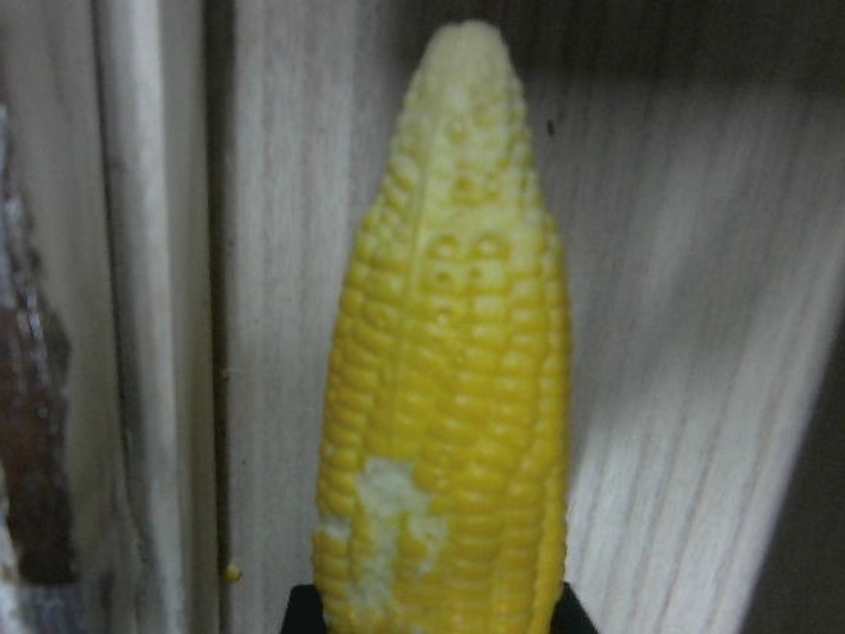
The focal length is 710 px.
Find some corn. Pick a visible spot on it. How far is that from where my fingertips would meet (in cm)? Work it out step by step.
Where the fingertips would meet: pixel (428, 623), depth ~ 16.0 cm
Corn: pixel (442, 477), depth ~ 11.8 cm
Ahead = object depth - fingertip depth = 11.8 - 16.0 = -4.2 cm
Right of the fingertips ~ -0.1 cm
Down from the fingertips ~ -4.0 cm
Total distance = sqrt(ahead**2 + right**2 + down**2) = sqrt((-4.2)**2 + (-0.1)**2 + (-4.0)**2) = 5.8 cm
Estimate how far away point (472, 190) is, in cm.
10.8
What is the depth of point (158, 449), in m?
0.129
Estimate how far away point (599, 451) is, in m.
0.184
